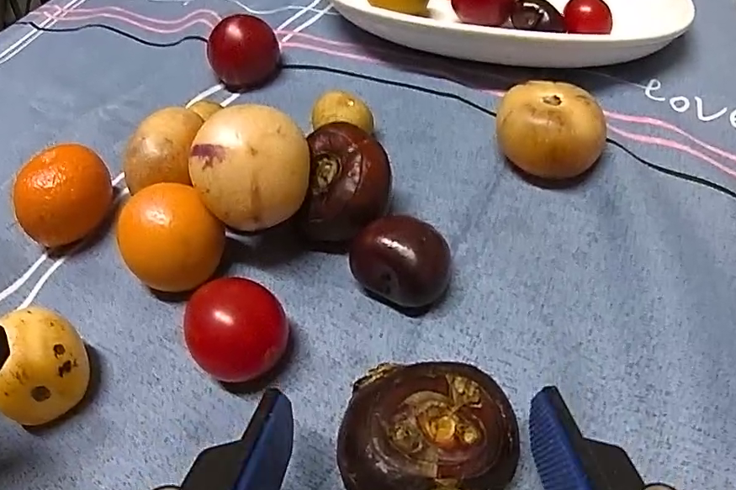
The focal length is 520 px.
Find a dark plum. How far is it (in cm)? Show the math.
Location: (399, 260)
Endpoints: (355, 238), (449, 284)
Size in pixels = √((449 - 355)² + (284 - 238)²) = 105 px
Real size ≈ 3.2 cm
Depth = focal length · real size / size in pixels = 520 · 3.2 / 105 = 15.8 cm
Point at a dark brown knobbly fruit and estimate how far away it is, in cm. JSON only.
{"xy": [427, 450], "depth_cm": 11.1}
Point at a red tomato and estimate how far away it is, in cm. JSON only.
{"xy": [235, 328], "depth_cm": 13.5}
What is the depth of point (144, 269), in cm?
15.5
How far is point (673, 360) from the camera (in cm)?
14.6
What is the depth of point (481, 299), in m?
0.17
